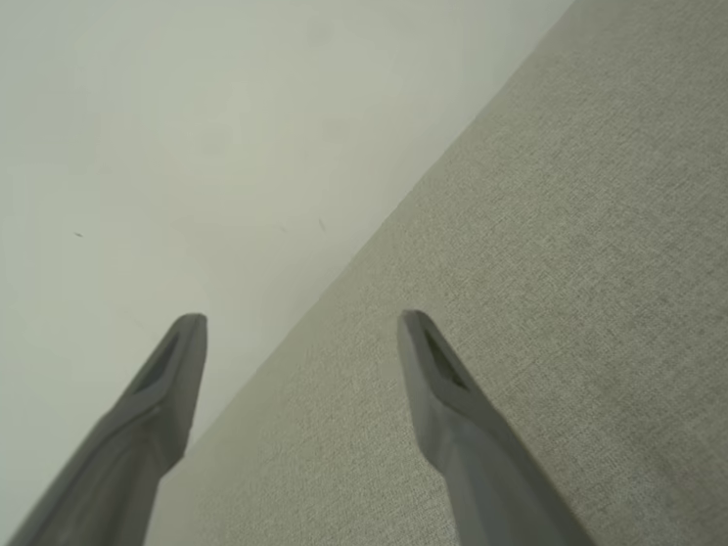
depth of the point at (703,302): 0.176 metres.
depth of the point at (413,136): 0.576 metres.
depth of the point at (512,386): 0.220 metres.
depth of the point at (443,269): 0.311 metres.
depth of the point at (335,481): 0.281 metres.
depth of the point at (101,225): 0.589 metres.
